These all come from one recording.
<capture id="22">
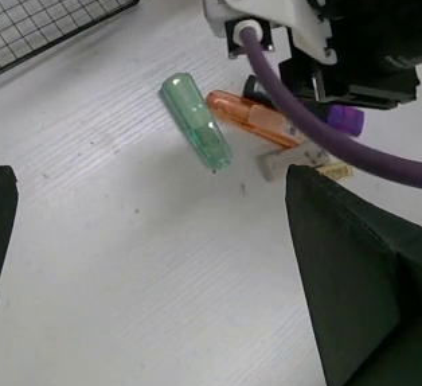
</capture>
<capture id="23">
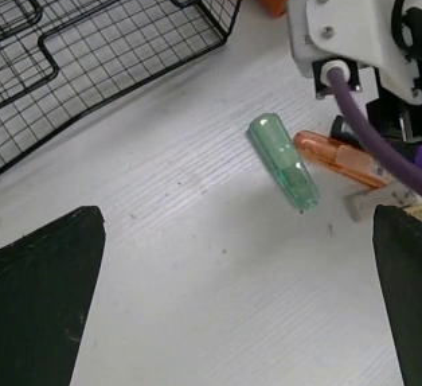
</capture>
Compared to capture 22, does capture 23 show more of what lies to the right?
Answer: no
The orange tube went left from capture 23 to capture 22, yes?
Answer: yes
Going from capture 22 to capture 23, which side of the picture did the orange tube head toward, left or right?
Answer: right
